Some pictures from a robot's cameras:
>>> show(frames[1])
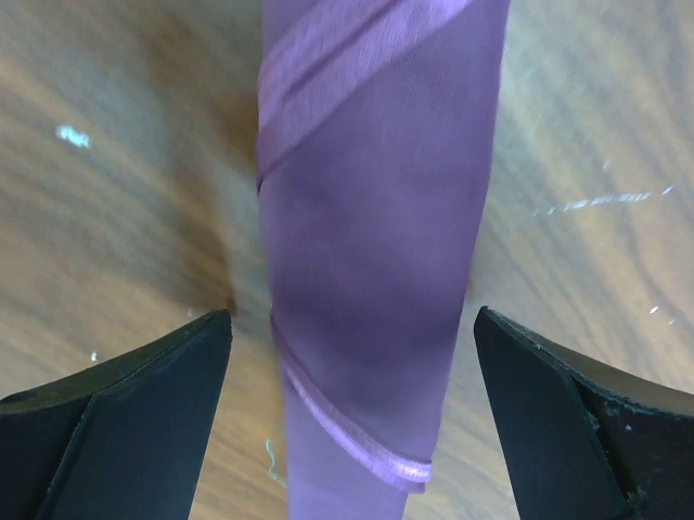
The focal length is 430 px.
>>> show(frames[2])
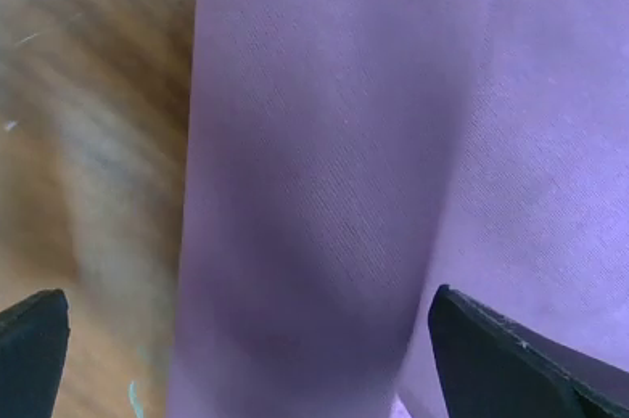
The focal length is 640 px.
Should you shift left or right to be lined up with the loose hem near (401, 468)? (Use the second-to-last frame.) To center on the loose hem near (401, 468), the arm must translate right.
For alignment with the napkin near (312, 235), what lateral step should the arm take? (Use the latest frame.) The sideways correction needed to align the end effector with the napkin near (312, 235) is 1.4 cm right.
